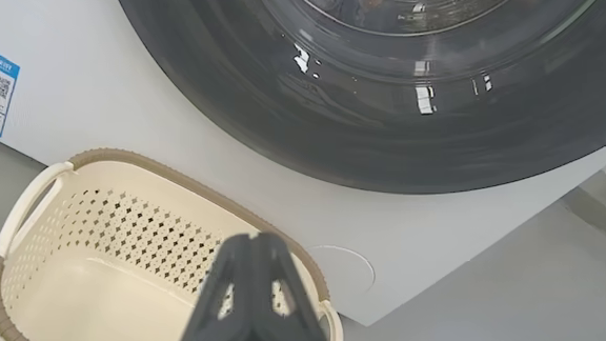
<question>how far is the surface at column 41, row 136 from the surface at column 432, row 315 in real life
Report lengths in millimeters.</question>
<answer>623</answer>
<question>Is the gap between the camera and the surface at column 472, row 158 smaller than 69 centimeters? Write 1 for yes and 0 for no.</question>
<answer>1</answer>
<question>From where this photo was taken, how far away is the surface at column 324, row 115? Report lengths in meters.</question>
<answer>0.430</answer>
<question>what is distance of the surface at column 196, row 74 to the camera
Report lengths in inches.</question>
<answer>16.4</answer>
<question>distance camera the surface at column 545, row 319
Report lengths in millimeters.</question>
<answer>1014</answer>
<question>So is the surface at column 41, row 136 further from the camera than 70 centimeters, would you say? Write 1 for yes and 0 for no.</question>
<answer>0</answer>
